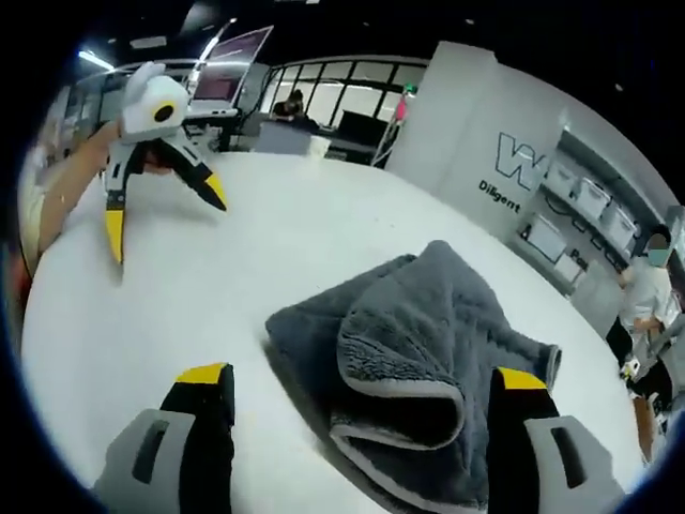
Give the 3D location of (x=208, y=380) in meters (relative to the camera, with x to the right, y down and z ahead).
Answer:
(-0.063, 0.049, 0.073)

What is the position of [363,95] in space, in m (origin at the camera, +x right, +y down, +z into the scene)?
(0.147, -3.081, 3.246)

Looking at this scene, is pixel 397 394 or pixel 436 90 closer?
pixel 397 394

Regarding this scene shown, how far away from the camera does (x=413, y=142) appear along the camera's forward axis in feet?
7.826

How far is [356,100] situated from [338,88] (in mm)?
652

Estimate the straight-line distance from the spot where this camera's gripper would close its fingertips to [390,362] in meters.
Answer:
0.031

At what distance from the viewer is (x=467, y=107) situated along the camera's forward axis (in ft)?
6.234

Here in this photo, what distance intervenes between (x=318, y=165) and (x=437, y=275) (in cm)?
61.8

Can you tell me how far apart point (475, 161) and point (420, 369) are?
2.695m

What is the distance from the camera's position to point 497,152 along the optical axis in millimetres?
1897

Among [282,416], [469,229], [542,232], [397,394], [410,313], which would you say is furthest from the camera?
[542,232]

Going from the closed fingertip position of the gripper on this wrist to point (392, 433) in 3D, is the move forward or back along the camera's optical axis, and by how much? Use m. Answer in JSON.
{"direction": "back", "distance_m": 0.038}

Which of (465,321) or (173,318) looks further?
(465,321)

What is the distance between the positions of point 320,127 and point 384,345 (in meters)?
3.082

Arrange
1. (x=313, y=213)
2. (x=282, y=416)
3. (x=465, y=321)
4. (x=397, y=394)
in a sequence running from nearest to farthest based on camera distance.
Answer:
(x=397, y=394)
(x=282, y=416)
(x=465, y=321)
(x=313, y=213)

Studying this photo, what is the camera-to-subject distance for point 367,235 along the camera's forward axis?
0.363 metres

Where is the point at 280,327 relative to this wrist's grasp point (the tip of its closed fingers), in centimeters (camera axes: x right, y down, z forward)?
(-6.2, -1.4, 1.6)

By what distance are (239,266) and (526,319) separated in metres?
0.461

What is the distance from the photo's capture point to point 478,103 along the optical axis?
180.0cm

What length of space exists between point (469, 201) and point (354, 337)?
2.633 m

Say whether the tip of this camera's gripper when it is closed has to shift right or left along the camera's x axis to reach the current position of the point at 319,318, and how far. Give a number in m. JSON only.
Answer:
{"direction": "left", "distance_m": 0.037}

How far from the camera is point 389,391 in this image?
0.279 ft

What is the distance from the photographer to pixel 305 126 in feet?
7.255

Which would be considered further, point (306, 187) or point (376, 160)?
point (376, 160)

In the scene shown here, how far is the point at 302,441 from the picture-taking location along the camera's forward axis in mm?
104

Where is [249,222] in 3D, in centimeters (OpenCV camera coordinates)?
(-14.2, -5.9, 27.9)

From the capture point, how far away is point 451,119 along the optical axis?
2.055 meters
